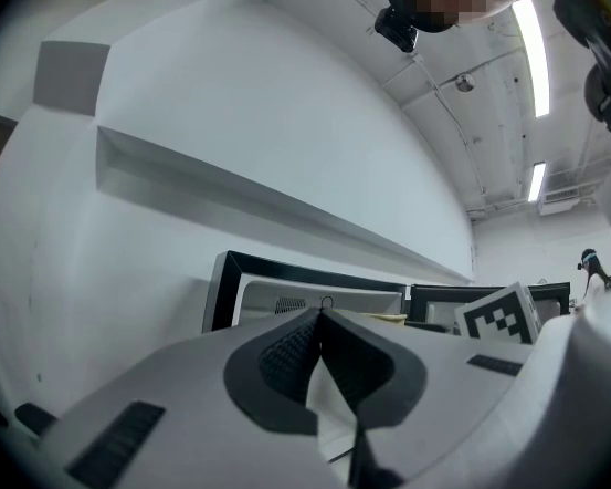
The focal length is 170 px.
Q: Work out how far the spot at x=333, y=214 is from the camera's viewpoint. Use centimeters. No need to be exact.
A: 65 centimeters
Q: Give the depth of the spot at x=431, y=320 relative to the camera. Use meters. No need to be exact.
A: 0.30 meters
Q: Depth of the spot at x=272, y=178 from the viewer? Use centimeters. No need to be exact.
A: 52 centimeters
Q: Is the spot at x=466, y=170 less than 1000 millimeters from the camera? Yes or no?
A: No
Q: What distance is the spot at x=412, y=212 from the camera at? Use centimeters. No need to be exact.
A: 107 centimeters
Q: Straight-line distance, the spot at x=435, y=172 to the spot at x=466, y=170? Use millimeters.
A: 1019 millimeters
